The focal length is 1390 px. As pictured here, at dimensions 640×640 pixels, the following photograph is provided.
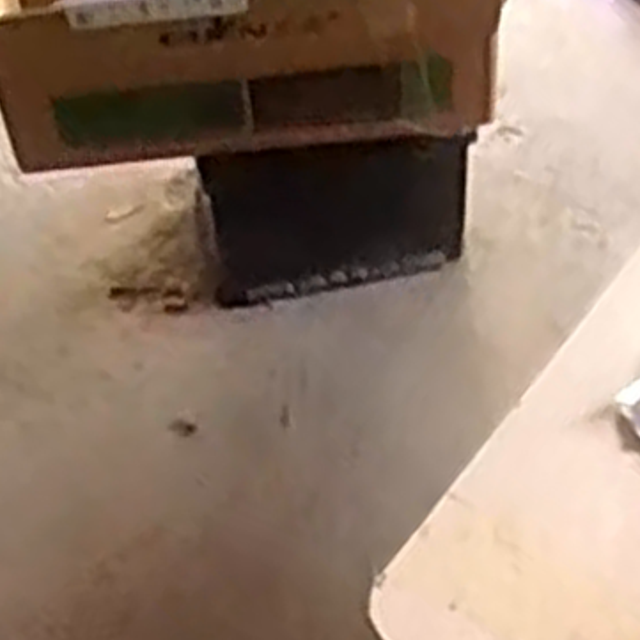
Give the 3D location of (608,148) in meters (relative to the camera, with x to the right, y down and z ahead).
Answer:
(0.275, -0.164, 1.328)

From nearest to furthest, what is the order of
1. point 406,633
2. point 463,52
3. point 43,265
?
point 406,633 → point 463,52 → point 43,265

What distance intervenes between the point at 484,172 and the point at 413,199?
0.102 metres

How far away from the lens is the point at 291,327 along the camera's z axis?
122.6 cm

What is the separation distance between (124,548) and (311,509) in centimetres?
15.1

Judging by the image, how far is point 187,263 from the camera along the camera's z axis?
126.8 centimetres

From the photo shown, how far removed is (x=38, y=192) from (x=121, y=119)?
29.9 cm

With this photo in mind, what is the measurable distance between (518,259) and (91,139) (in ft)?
1.289

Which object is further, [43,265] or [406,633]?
[43,265]

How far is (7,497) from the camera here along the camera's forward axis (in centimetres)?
113.4

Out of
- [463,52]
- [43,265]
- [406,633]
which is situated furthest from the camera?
[43,265]

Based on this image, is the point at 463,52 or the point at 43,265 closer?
the point at 463,52

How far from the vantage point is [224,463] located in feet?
3.754

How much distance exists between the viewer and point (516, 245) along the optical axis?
123.8cm

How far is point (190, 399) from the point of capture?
1.179 metres

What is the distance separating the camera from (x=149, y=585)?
3.548 ft

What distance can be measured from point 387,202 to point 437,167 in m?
0.055

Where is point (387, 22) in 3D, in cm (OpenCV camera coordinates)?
(4.8, -21.1, 98.9)

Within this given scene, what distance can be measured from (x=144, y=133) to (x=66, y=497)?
302 millimetres

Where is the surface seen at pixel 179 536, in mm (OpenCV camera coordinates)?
(-111, 171, 1105)

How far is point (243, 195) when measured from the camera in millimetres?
1196

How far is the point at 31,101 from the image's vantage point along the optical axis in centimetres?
102.9
